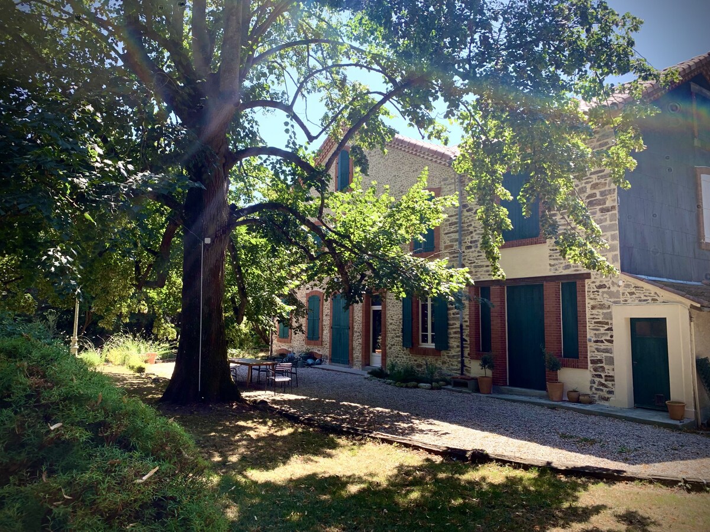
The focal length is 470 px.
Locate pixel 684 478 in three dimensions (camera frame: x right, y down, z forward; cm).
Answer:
(367, 237, 521)

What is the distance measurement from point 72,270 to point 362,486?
4.21 m

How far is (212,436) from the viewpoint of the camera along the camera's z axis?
6598 mm

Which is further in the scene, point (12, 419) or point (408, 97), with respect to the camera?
point (408, 97)

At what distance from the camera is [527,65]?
24.7ft

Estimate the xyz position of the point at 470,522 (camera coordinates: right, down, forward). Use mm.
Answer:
(989, 2198, 4000)

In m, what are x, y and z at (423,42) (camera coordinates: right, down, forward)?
(1.10, -3.57, 7.45)

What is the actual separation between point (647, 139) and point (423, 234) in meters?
6.24

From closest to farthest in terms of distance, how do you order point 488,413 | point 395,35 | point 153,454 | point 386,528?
point 153,454 < point 386,528 < point 395,35 < point 488,413

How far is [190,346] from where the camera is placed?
8797 mm

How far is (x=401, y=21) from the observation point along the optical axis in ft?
25.5

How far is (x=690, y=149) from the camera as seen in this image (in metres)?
12.2

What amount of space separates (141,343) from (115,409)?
722 inches

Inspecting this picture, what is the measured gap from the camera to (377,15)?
7.54m

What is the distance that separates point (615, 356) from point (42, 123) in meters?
10.7

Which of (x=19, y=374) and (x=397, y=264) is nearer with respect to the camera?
(x=19, y=374)

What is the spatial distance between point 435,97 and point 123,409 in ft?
25.7

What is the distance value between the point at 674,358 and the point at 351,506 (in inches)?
312

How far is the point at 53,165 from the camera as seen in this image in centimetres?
473

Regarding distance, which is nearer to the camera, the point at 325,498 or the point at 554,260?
the point at 325,498

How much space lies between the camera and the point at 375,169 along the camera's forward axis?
16906 millimetres

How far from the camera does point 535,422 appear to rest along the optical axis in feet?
28.4

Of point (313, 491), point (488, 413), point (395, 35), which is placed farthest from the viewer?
point (488, 413)
